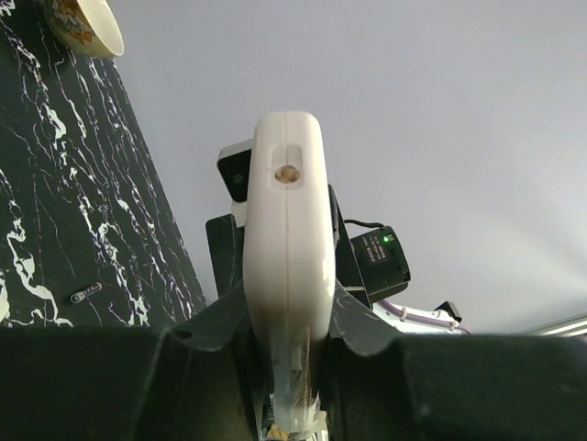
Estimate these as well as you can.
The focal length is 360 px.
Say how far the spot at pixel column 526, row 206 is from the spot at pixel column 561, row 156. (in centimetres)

12.4 centimetres

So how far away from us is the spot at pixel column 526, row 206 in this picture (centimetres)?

78.1 centimetres

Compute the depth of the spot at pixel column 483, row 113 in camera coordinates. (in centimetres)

74.2 centimetres

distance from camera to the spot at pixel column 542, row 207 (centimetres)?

78.1 centimetres

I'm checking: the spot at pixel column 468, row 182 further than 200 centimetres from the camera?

Nope

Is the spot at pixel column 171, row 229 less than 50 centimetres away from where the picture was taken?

Nope

